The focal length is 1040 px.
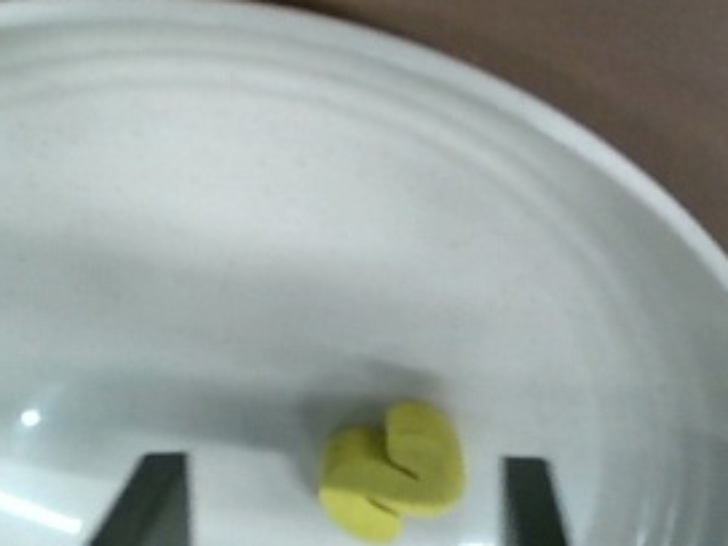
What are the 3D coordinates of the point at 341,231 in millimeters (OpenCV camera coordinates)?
(-3, -7, 160)

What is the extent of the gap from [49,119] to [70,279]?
29mm

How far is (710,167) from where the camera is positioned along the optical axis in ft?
0.514

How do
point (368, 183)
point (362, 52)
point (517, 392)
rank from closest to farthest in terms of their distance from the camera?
point (362, 52)
point (368, 183)
point (517, 392)

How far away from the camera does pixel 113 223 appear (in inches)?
6.29

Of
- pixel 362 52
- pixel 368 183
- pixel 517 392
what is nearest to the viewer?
pixel 362 52

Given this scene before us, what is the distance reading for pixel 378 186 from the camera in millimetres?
154

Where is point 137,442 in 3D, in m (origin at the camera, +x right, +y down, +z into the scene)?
(-0.038, 0.028, 0.184)

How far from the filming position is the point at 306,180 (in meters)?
0.154

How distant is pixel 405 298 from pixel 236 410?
3.6cm

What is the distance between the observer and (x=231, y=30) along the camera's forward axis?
0.131 metres

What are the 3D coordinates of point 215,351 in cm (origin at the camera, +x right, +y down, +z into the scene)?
(-2.4, 1.2, 17.3)

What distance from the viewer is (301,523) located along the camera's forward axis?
0.194m

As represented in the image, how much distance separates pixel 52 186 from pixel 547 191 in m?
0.073

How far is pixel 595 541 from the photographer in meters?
0.190

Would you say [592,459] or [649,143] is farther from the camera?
[592,459]

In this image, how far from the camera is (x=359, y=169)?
0.153 metres

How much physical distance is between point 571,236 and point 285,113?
0.151 feet

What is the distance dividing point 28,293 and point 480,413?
76 millimetres

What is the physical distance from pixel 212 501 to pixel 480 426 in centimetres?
5.0

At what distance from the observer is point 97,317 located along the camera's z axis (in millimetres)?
170
